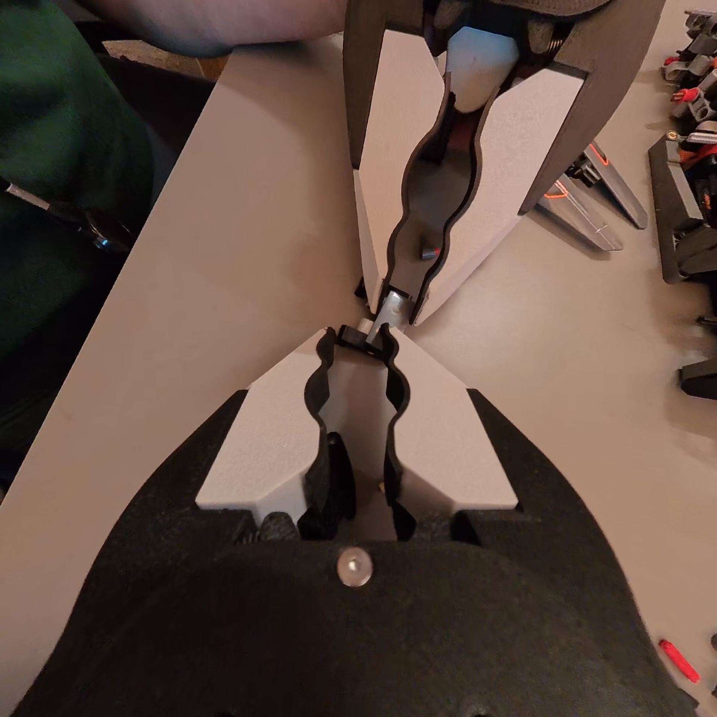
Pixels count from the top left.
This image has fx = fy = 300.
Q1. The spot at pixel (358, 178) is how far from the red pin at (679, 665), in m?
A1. roughly 0.243 m

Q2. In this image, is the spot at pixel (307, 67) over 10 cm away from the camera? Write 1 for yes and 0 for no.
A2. 1

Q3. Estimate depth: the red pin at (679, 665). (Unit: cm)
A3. 12.6 cm.

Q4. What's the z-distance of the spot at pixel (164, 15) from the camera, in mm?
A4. It's 215 mm away.

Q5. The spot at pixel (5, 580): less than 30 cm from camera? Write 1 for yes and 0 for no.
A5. 1

